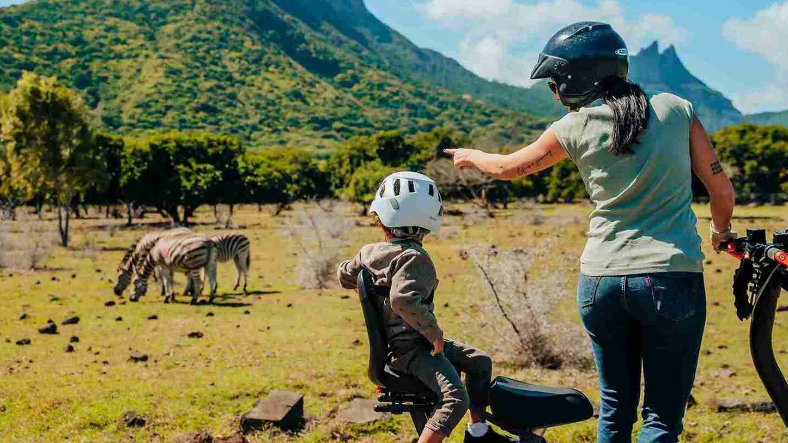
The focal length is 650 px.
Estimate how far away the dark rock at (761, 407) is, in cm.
740.6
